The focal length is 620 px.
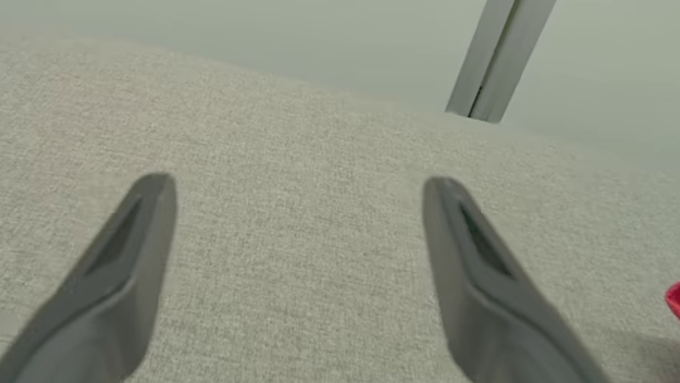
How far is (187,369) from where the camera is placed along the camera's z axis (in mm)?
229

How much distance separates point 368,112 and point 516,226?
14.0 centimetres

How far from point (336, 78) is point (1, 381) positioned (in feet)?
2.45

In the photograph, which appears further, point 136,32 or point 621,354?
point 136,32

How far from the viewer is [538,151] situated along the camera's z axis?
0.46 meters

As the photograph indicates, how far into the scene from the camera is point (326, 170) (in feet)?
1.18

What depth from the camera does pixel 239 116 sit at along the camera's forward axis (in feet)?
1.28

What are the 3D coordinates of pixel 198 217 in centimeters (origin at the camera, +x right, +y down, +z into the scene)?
(-7.0, 1.3, 29.7)

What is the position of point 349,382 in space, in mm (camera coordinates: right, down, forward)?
(3, 74, 243)

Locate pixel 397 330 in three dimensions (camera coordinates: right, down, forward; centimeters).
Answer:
(2.4, 6.0, 27.0)

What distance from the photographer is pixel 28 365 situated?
66mm

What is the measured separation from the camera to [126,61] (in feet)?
1.43

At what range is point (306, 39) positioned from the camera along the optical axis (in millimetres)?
766

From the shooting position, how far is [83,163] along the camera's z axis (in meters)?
0.31

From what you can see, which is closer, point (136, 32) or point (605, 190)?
point (605, 190)

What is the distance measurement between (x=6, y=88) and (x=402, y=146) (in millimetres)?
255

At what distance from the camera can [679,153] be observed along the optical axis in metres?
0.85

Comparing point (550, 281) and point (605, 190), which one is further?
point (605, 190)

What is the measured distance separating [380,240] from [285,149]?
0.09 m

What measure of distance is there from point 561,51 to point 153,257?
30.40 inches

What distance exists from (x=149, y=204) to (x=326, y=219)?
0.751 feet

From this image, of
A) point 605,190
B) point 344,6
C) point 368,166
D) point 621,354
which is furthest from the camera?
point 344,6

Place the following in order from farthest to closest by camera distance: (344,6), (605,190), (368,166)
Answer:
(344,6) → (605,190) → (368,166)
